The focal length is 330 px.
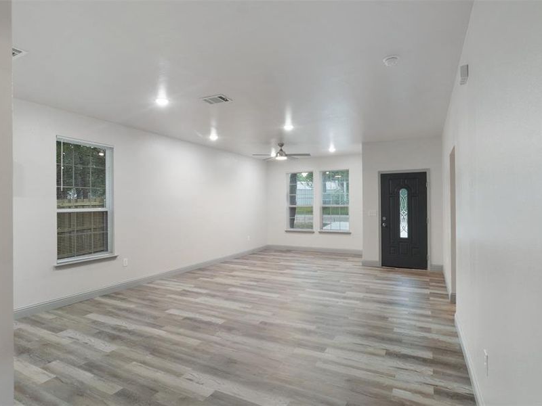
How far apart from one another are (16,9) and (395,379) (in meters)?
3.84

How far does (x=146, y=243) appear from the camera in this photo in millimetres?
5808

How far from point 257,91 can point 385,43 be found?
5.12 feet

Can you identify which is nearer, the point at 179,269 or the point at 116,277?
the point at 116,277

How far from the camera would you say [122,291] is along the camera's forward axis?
523 centimetres

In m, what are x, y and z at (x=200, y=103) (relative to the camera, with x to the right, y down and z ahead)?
(-0.91, -1.30, 4.22)

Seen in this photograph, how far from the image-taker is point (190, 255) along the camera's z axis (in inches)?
270

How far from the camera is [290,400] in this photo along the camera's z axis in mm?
2300

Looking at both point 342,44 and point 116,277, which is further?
point 116,277

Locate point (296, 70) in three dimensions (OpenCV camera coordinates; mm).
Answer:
(248, -1301, 3179)

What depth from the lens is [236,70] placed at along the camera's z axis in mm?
3190

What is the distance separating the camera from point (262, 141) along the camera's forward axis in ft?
22.2

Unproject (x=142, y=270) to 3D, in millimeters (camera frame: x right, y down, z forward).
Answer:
(-2272, 1193, 5738)

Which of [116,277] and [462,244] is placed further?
[116,277]

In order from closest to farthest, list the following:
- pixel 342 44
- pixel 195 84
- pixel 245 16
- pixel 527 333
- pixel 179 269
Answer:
pixel 527 333 < pixel 245 16 < pixel 342 44 < pixel 195 84 < pixel 179 269

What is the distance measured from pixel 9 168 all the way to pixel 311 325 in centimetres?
323

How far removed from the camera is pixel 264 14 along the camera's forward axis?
2260mm

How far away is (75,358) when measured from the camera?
9.65 ft

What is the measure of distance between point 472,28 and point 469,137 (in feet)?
2.50

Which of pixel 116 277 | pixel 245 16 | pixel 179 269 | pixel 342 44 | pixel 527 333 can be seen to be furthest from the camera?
pixel 179 269

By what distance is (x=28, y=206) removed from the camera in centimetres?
410

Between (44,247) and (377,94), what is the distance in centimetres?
469

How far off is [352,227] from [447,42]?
646cm
